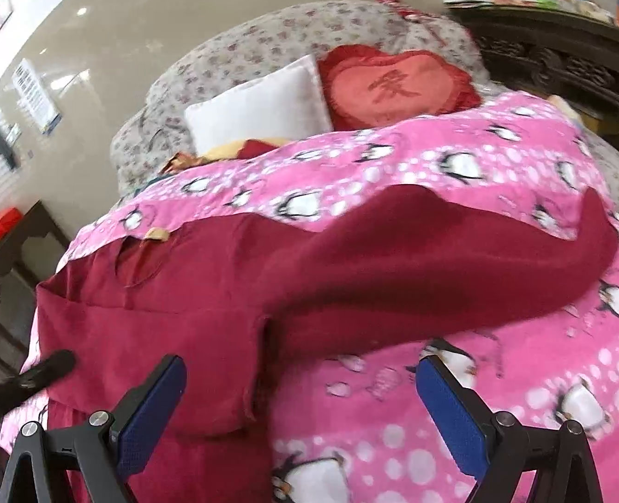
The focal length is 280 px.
Quick sanity check: the floral headboard at (247, 43) more than 1000 millimetres out from the camera? Answer in JSON. Answer: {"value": false}
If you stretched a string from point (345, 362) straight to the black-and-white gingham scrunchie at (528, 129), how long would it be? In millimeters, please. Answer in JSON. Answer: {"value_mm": null}
Point (430, 182) and the red heart cushion: which of them is farther from the lens? Answer in JSON. Answer: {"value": "red heart cushion"}
Locate the white pillow with one point. Answer in JSON. Answer: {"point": [261, 107]}
